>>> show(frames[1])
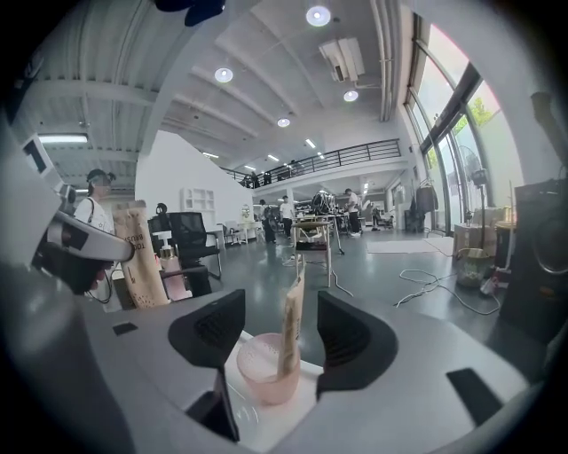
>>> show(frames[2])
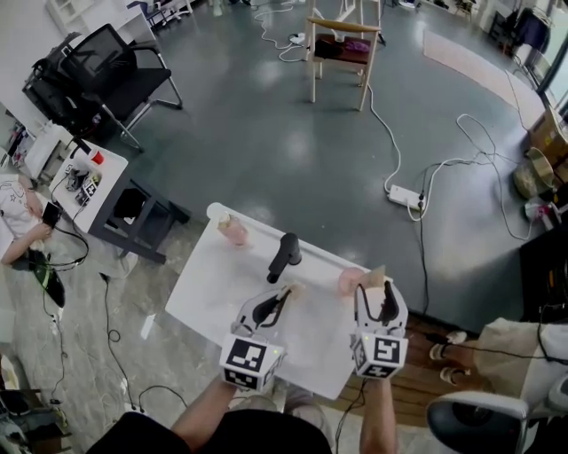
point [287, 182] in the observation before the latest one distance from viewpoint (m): 6.2
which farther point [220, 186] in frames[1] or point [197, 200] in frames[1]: point [220, 186] in frames[1]
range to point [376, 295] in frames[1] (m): 1.0
